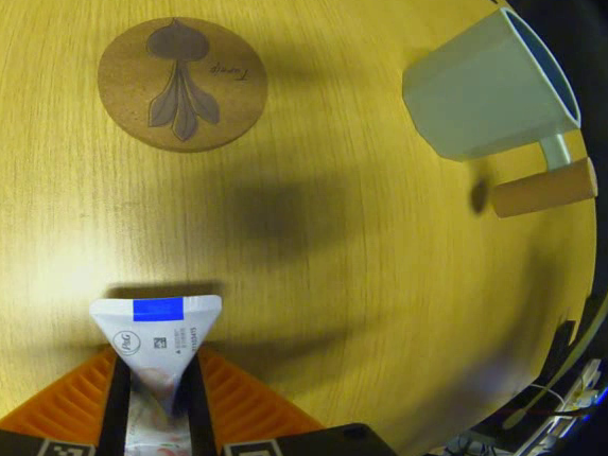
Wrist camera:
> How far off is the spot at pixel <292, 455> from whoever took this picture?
Approximately 6.8 centimeters.
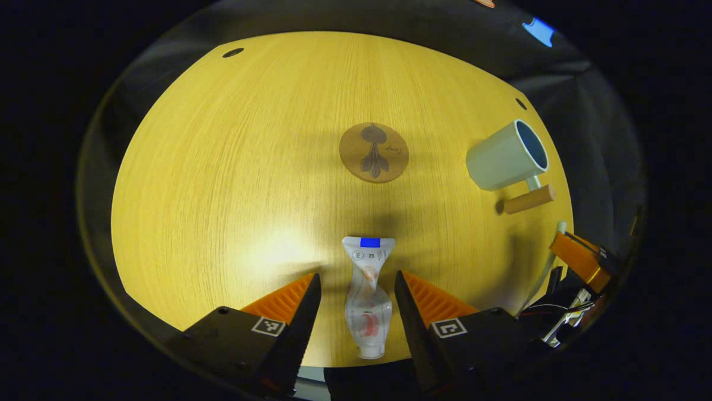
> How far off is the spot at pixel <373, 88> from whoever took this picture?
Approximately 25.3 centimeters.
